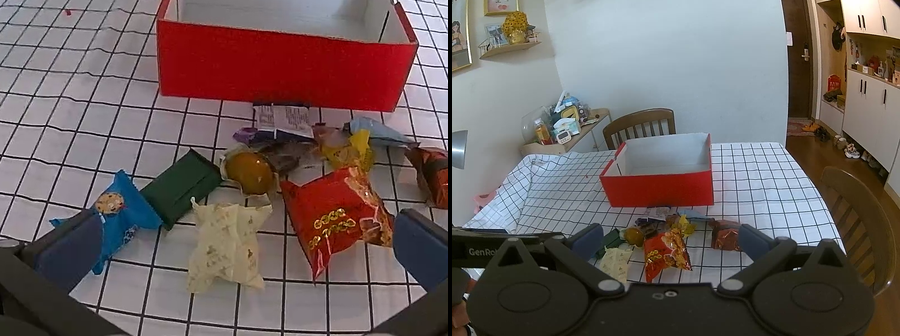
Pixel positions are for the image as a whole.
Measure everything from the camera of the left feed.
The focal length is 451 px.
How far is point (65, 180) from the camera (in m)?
0.423
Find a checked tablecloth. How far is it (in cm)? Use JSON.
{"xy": [2, 91], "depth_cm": 50.3}
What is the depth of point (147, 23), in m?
0.624
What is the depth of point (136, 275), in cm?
36.1
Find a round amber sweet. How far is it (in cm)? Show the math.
Pixel: (247, 172)
Opposite edges: (231, 152), (270, 192)
Size in pixels = √((270 − 231)² + (192 − 152)²) = 56 px
Physical size ≈ 5.3 cm
Depth = focal length × physical size ÷ size in pixels = 451 × 5.3 ÷ 56 = 42.7 cm
